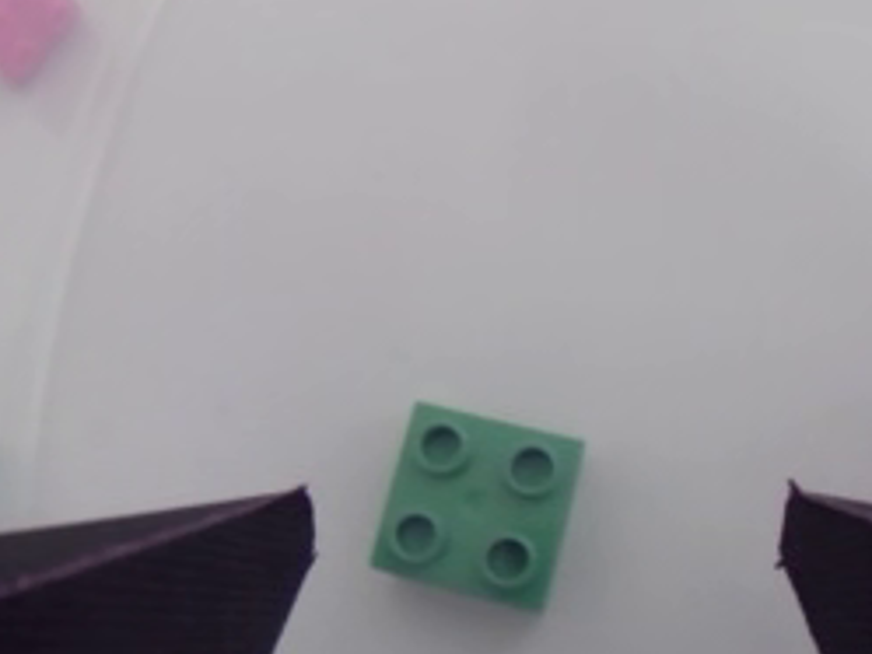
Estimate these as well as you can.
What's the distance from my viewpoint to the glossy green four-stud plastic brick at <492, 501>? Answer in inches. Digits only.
5.2

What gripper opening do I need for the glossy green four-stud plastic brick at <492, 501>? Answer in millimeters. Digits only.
31

